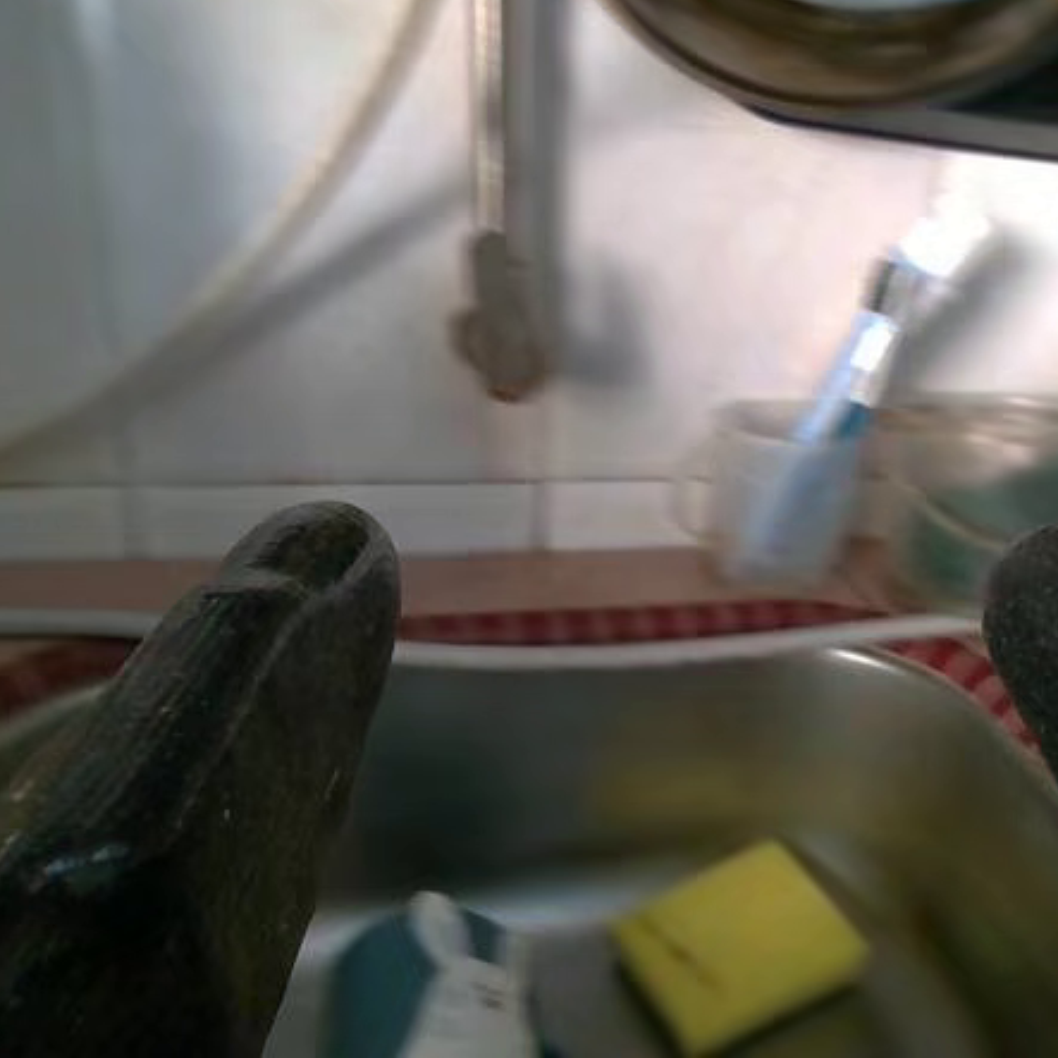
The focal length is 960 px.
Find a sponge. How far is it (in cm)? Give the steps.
Location: (736, 942)
Opposite edges: (648, 999), (830, 898)
Apparent size = sqrt((830 - 648)^2 + (999 - 898)^2) = 208 px
True size ≈ 9.6 cm
Distance from the camera = focal length * true size / apparent size = 960 * 9.6 / 208 = 44.3 cm
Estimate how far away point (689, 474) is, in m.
0.49
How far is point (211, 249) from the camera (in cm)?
40.7
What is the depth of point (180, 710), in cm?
6.4
